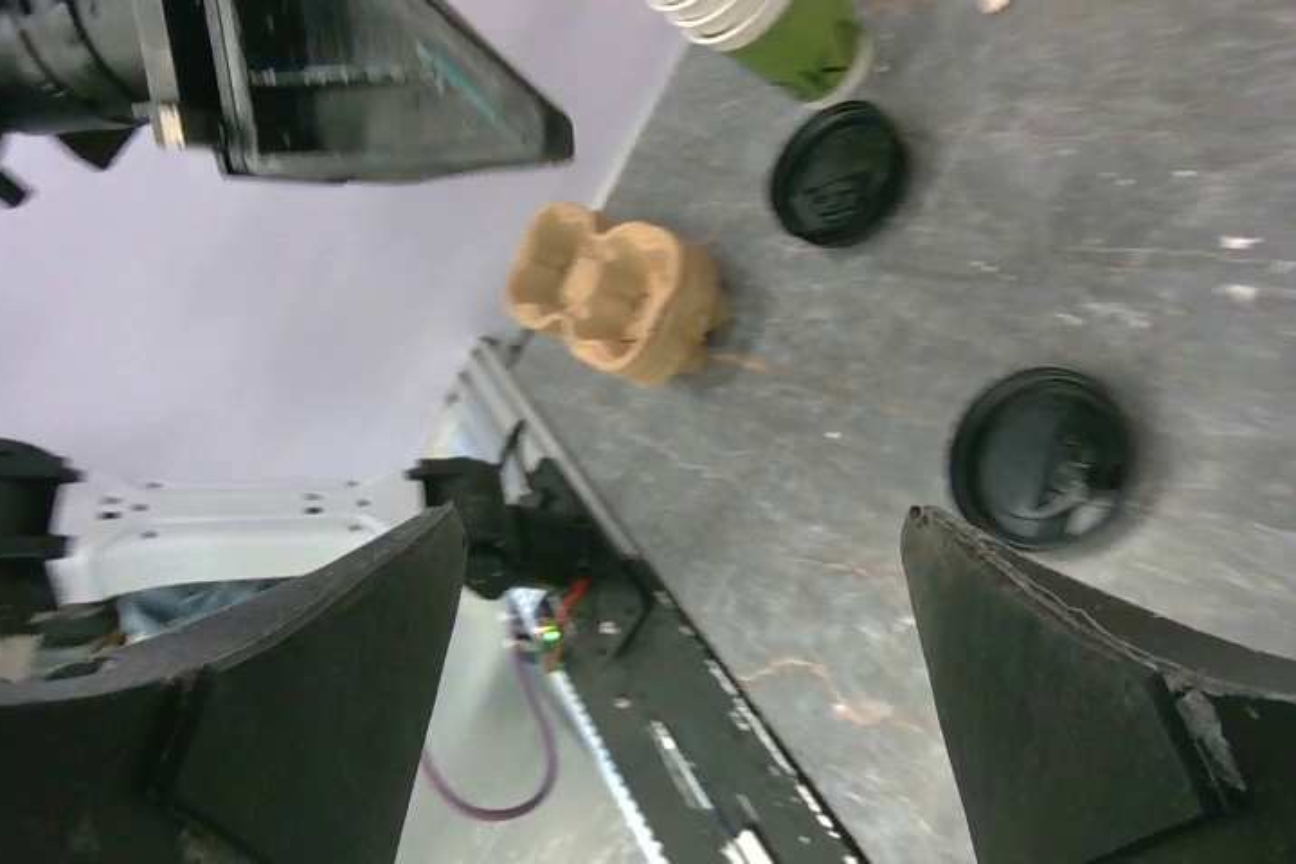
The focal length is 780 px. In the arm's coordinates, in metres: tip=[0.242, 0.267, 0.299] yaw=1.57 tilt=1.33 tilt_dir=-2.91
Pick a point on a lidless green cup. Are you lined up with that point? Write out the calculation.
Lidless green cup: pixel (796, 40)
Spot straight below the gripper: (1122, 634)
Error right in the image ≈ -0.103 m
Error up in the image ≈ 0.369 m
Image right, in the arm's axes = (cos(yaw), sin(yaw)) = (cos(1.57), sin(1.57)) = (0.001, 1.000)
Image up, in the arm's axes = (-sin(yaw), cos(yaw)) = (-1.000, 0.001)
Move = error right · image right + error up · image up = -0.103 · (0.001, 1.000) + 0.369 · (-1.000, 0.001) = (-0.369, -0.103) m
New position = tip + move = (0.242, 0.267) + (-0.369, -0.103) = (-0.127, 0.164) m
Distance to move = √((-0.369)² + (-0.103)²) = 0.383 m
Lined up (within 0.02 m)? 0.383 ≥ 0.02, so no
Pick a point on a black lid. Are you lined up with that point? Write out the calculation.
Black lid: pixel (837, 171)
Spot straight below the gripper: (1122, 634)
Error right in the image ≈ -0.107 m
Error up in the image ≈ 0.295 m
Image right, in the arm's axes = (cos(yaw), sin(yaw)) = (cos(1.57), sin(1.57)) = (0.001, 1.000)
Image up, in the arm's axes = (-sin(yaw), cos(yaw)) = (-1.000, 0.001)
Move = error right · image right + error up · image up = -0.107 · (0.001, 1.000) + 0.295 · (-1.000, 0.001) = (-0.295, -0.107) m
New position = tip + move = (0.242, 0.267) + (-0.295, -0.107) = (-0.053, 0.160) m
Distance to move = √((-0.295)² + (-0.107)²) = 0.314 m
Lined up (within 0.02 m)? 0.314 ≥ 0.02, so no
